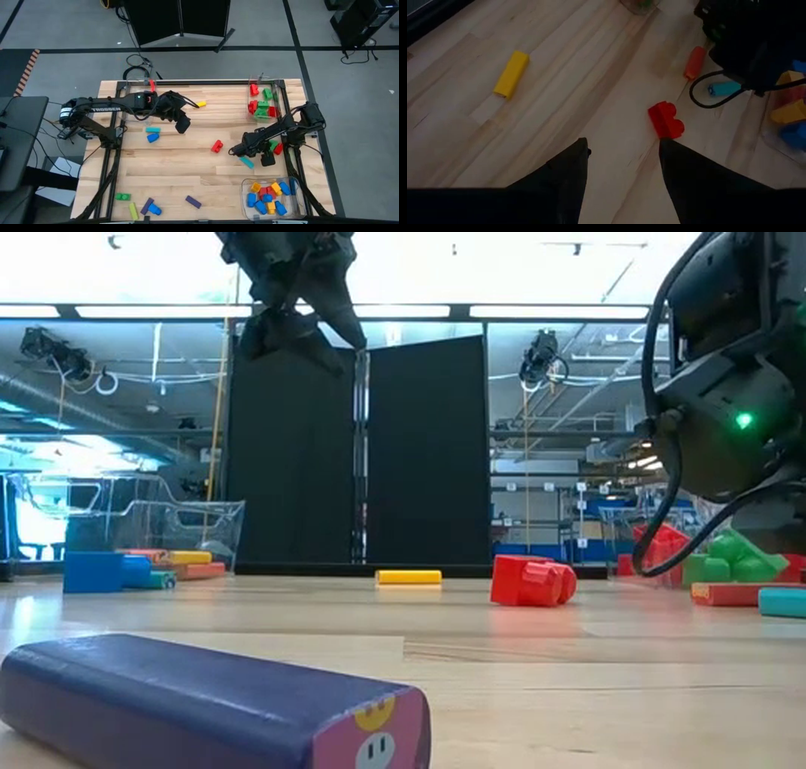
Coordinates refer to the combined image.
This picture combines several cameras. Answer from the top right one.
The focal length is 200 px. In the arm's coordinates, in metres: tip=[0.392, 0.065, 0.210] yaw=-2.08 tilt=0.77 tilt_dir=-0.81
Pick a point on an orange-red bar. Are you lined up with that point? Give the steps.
Orange-red bar: at (694, 62)
Going straight down, the gripper lands at: (577, 176)
Offset right in the picture ≈ 0.218 m
Offset up in the picture ≈ 0.221 m
Picture right, in the arm's axes = (cos(yaw), sin(yaw)) = (cos(-2.08), sin(-2.08)) = (-0.487, -0.873)
Picture up, in the arm's axes = (-sin(yaw), cos(yaw)) = (0.873, -0.487)
Move = offset right × picture right + offset up × picture up = 0.218 × (-0.487, -0.873) + 0.221 × (0.873, -0.487) = (0.087, -0.298) m
Goal = tip + move = (0.392, 0.065) + (0.087, -0.298) = (0.479, -0.233) m
Length of the move = √(0.087² + (-0.298)²) = 0.310 m
Lined up (within 0.02 m)? 0.310 ≥ 0.02, so no
